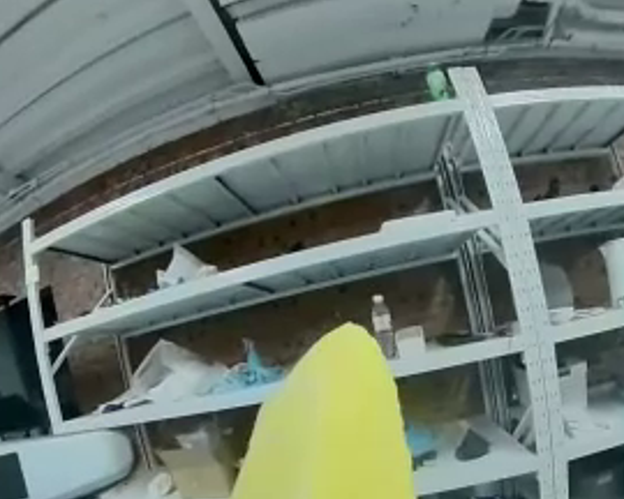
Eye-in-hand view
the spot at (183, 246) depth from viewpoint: 1.92 m.
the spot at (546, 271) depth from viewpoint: 1.36 m.
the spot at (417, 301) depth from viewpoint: 1.65 m.
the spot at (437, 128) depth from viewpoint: 1.34 m.
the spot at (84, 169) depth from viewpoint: 2.09 m.
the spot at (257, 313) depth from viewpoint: 1.77 m.
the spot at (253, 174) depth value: 1.44 m.
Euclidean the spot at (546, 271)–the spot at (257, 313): 1.39 m.
